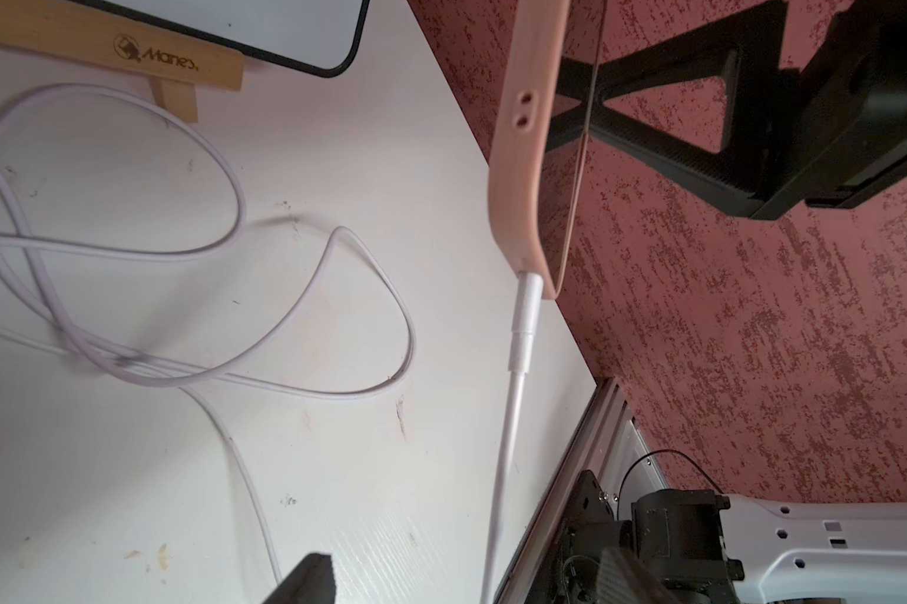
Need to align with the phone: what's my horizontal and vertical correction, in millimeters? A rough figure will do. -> Correction is 18 mm right and 106 mm up.
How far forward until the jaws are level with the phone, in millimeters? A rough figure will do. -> About 35 mm, forward only.
